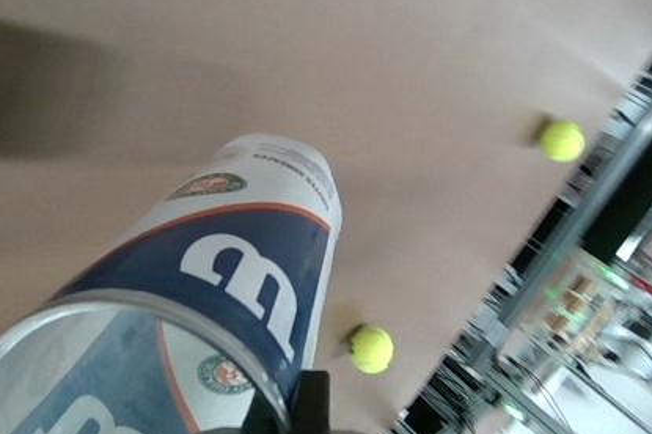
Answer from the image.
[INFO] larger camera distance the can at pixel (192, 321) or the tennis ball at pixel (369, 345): the tennis ball
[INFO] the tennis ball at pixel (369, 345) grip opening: 2.6 inches
